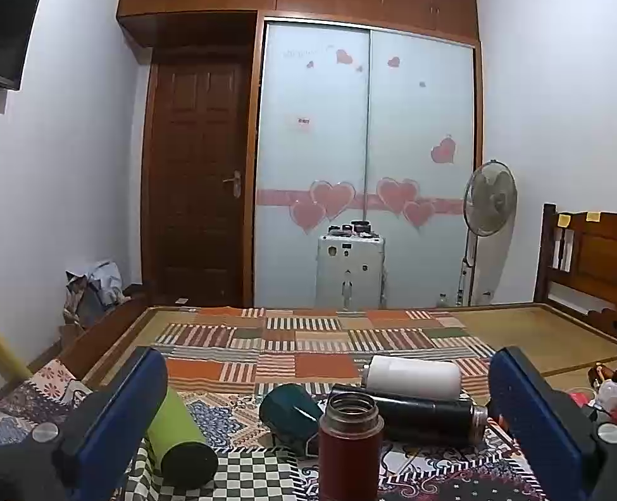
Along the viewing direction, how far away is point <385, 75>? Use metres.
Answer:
2.33 m
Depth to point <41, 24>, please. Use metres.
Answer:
1.26 m
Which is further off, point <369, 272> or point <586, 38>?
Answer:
point <369, 272>
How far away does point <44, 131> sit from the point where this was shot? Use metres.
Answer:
1.51 m
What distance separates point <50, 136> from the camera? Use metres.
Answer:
1.58 m
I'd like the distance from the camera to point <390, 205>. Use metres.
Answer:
2.46 m
